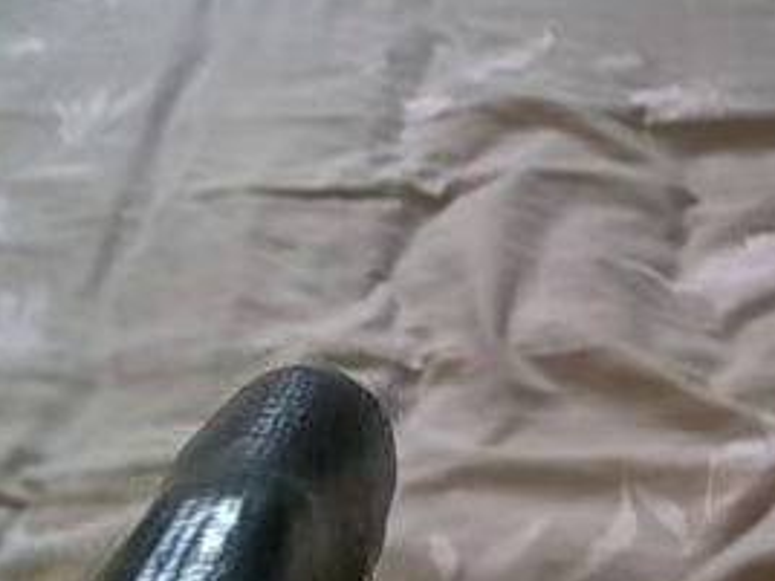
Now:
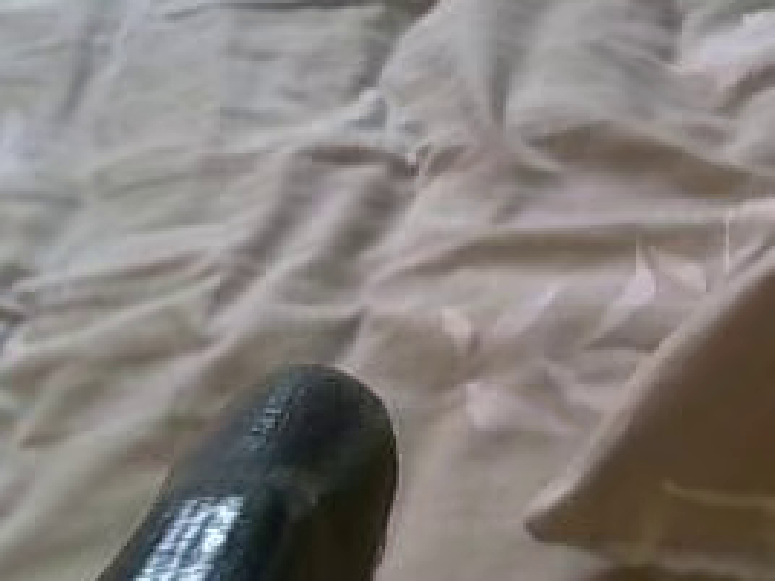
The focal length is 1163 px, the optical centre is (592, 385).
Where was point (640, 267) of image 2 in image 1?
[625, 505]
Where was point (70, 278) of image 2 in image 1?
[77, 470]
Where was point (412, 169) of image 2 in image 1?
[415, 374]
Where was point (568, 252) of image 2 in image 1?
[557, 481]
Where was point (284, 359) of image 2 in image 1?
hidden
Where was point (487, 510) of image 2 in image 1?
out of view
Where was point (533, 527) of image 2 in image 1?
out of view
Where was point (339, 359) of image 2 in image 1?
hidden
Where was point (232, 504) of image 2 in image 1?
on the gripper
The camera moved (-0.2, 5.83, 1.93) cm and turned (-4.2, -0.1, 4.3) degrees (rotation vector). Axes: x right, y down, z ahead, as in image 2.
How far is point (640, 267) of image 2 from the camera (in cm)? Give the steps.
Match in image 1: (625, 505)
Lens distortion: small
Without the rotation = (625, 505) rotated by (4.2, 0.1, -4.3) degrees = (633, 417)
Shift in y = 417 - 267 = 150 px
Pixels from centre = 417 - 385 = 32 px
Depth = (focal length * move down - pixels from centre * move ahead) / shift = (1163 * 5.83 - 32 * 1.93) / 150 = (6780.29 - 61.76) / 150 = 6718.53 / 150 = 44.8 cm
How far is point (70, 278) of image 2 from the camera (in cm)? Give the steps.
Match in image 1: (77, 470)
Lens distortion: small
Without the rotation = (77, 470) rotated by (4.2, 0.1, -4.3) degrees = (86, 423)
Shift in y = 423 - 278 = 145 px
Pixels from centre = 423 - 385 = 38 px
Depth = (focal length * move down - pixels from centre * move ahead) / shift = (1163 * 5.83 - 38 * 1.93) / 145 = (6780.29 - 73.34) / 145 = 6706.95 / 145 = 46.3 cm
